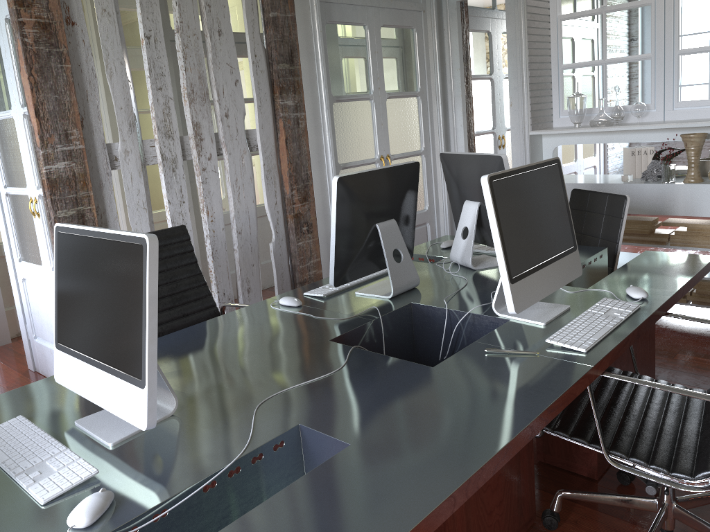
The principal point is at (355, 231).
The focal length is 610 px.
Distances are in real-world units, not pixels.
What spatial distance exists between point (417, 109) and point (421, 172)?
44 centimetres

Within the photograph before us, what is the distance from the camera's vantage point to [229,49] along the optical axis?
123 inches

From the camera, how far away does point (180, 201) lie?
2984 mm

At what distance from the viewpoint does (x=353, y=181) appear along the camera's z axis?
2190mm

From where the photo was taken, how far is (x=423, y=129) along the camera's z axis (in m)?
4.39

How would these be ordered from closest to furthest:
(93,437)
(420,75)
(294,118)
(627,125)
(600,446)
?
(93,437), (600,446), (294,118), (627,125), (420,75)

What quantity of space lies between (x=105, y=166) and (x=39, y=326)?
158 centimetres

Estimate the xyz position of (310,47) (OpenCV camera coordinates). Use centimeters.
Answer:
(-25, -105, 349)

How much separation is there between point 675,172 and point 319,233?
2.26 meters

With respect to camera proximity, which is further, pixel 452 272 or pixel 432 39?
pixel 432 39

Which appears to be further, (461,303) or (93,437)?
(461,303)

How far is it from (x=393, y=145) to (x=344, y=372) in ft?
8.83

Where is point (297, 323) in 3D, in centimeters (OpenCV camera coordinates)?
(-20, 32, 211)

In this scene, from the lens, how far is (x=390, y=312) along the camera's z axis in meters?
2.15

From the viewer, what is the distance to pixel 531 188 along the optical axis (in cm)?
194

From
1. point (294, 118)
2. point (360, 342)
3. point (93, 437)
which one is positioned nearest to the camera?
point (93, 437)

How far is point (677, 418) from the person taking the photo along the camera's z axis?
186 cm

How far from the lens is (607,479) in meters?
2.30

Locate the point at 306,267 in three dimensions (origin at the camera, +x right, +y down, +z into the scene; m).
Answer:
(-0.28, 0.21, 3.56)

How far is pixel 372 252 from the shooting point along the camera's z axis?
7.70 feet

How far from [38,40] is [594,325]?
230cm

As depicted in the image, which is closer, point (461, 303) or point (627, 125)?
point (461, 303)

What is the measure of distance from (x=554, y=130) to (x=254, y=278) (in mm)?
2173
